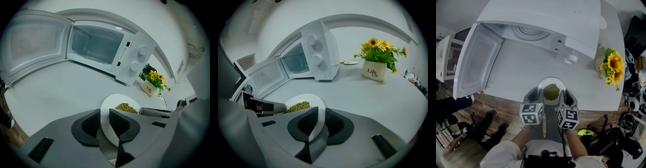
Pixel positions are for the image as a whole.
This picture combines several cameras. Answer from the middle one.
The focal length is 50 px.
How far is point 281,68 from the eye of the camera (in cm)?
35.4

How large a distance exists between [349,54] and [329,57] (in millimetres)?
811

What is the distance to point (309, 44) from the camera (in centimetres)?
14.8

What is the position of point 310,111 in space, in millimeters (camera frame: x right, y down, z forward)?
(-23, 52, 83)

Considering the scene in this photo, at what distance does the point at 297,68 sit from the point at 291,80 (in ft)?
0.548

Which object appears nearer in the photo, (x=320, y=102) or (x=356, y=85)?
(x=320, y=102)

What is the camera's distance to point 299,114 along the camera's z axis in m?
0.070

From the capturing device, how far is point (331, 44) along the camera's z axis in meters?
0.180

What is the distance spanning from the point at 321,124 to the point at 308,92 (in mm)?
138

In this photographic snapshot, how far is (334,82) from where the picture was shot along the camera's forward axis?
0.224m

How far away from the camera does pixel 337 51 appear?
1.039 ft

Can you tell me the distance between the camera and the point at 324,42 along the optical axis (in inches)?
5.56

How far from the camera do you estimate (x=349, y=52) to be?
0.696 m

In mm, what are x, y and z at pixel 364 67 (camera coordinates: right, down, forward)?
(197, -77, 185)

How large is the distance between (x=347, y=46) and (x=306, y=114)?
3.251ft

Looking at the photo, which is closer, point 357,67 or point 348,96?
point 348,96

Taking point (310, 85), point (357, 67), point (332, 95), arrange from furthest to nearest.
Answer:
point (357, 67), point (310, 85), point (332, 95)
